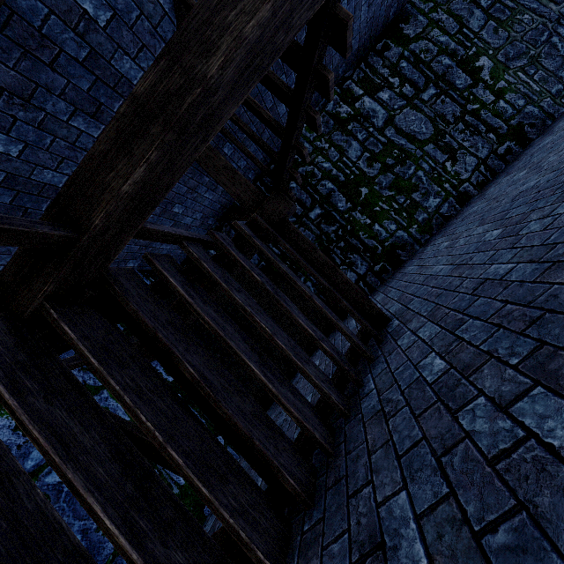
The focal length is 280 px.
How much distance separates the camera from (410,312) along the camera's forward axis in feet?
10.9

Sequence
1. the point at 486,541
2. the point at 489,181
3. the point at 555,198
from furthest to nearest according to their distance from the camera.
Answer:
the point at 489,181 → the point at 555,198 → the point at 486,541

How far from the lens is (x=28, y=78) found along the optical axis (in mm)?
2453

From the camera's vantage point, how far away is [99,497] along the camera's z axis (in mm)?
1335

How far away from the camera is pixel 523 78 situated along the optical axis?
229 inches

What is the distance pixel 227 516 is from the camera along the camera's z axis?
153 centimetres

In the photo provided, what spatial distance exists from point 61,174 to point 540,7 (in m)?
9.25

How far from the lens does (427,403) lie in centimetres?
171

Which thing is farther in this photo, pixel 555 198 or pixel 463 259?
pixel 463 259

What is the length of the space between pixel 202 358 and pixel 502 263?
2.61 meters

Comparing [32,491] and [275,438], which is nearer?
[32,491]

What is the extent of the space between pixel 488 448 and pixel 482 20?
849cm

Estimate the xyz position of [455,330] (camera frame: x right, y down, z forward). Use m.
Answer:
(1.31, 0.37, 2.14)

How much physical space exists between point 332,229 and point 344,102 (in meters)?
2.92

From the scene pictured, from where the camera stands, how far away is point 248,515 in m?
1.62

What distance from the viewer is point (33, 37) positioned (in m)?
2.29

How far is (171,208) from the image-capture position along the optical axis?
5398 millimetres

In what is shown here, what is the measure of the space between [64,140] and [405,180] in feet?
20.2

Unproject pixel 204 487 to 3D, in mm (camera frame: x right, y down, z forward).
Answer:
(-425, 1134, 1555)

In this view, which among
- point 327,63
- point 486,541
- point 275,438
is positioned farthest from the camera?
point 327,63

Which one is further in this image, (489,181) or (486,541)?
(489,181)

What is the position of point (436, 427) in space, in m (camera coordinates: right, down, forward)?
(0.81, 0.77, 1.48)

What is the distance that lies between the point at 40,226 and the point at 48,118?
87.7 inches
